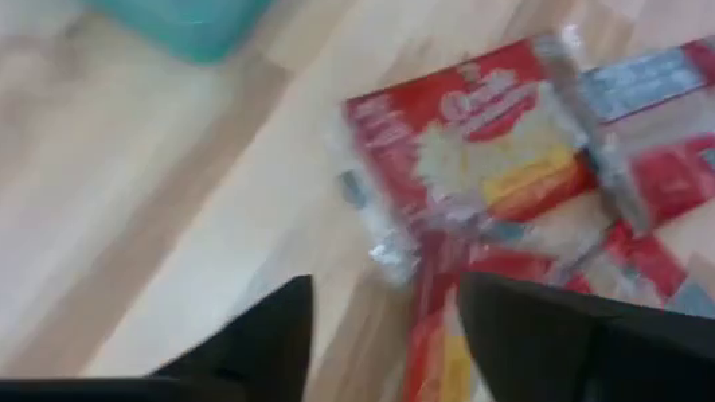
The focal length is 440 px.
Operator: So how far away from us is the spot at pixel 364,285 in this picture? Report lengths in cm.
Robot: 22.2 centimeters
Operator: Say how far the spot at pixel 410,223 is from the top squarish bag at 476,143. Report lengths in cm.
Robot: 6.4 centimeters
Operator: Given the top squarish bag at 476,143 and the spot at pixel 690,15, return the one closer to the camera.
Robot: The top squarish bag at 476,143
